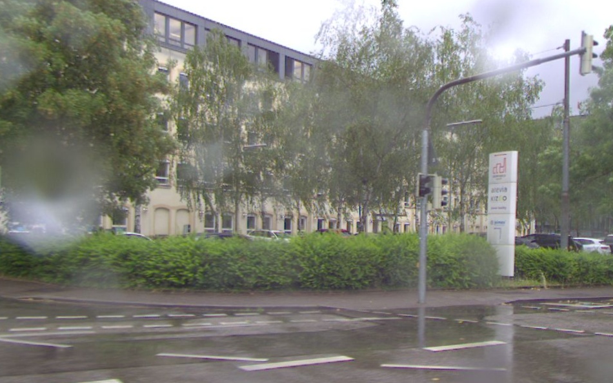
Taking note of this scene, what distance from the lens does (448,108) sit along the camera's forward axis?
1237 inches

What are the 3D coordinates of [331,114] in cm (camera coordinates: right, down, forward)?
(101, -285, 2493)

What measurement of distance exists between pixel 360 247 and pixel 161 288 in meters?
5.25

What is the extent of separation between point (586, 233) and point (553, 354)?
116ft

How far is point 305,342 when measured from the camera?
1619 centimetres

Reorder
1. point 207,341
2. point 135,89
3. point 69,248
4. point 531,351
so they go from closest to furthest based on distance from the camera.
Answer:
point 531,351 → point 207,341 → point 69,248 → point 135,89

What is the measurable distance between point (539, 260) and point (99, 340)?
14.1 m

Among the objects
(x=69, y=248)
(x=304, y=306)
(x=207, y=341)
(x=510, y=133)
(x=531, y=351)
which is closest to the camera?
(x=531, y=351)

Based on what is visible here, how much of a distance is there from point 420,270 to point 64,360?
455 inches

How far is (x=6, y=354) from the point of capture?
19.3 m

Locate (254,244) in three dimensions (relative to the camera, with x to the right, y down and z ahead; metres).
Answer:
(-1.31, 1.30, 16.24)

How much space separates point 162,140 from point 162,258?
8084 millimetres

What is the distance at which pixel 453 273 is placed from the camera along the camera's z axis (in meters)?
18.8

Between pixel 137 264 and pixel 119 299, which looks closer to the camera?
pixel 119 299

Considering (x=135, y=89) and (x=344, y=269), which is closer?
(x=344, y=269)

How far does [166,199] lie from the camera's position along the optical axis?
5302 centimetres

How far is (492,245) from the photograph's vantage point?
1962 centimetres

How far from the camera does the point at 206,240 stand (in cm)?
1643

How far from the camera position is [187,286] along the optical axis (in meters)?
16.1

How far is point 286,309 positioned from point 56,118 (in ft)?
29.0

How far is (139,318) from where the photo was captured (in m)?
16.3

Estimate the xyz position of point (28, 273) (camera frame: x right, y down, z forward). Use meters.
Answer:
(-8.32, 2.40, 19.50)

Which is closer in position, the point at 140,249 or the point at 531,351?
the point at 531,351
